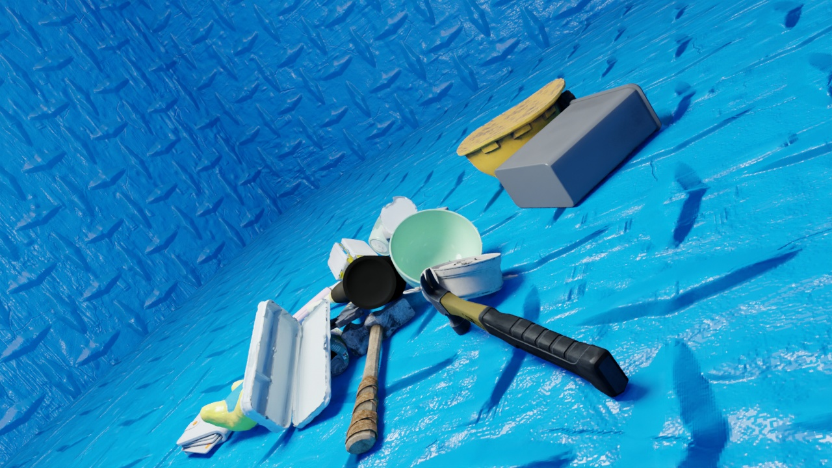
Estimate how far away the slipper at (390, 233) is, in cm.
125.2
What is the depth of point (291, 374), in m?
0.86
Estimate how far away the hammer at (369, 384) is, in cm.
84.5
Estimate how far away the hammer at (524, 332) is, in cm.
66.4
